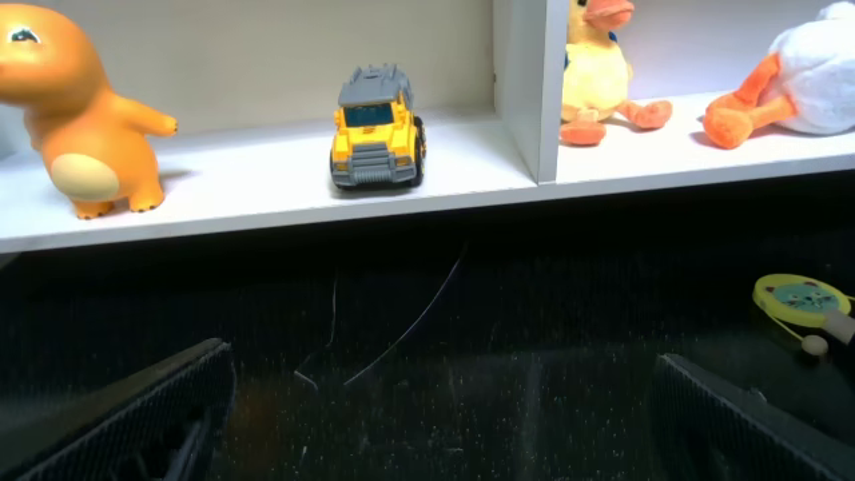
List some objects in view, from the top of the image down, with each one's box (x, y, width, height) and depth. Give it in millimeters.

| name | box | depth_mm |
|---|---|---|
| yellow duck plush toy | [560, 0, 112, 146] | 336 |
| white plush toy | [704, 1, 151, 147] | 291 |
| orange dinosaur figurine | [0, 4, 178, 215] | 282 |
| yellow toy truck | [330, 64, 96, 126] | 274 |

